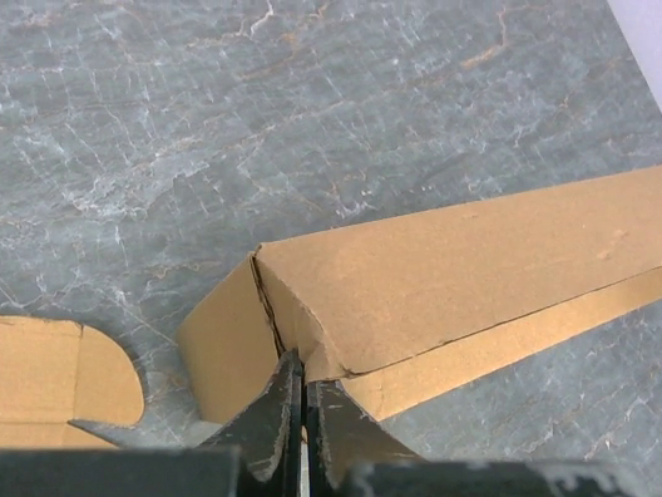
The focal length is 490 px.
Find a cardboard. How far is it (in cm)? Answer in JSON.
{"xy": [409, 306], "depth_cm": 14.3}
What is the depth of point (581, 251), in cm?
18.0
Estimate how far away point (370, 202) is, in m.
0.404
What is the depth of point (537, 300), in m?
0.155
